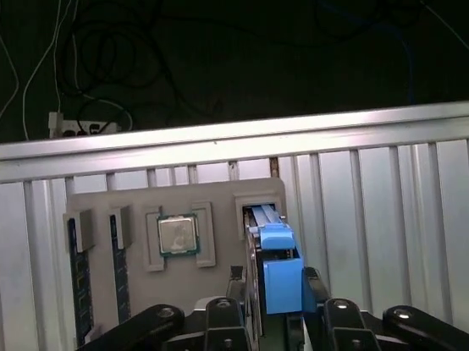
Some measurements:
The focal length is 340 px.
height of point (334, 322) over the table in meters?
0.225 m
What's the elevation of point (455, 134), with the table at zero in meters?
0.000 m
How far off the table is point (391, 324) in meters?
0.223 m
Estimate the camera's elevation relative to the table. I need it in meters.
0.328 m
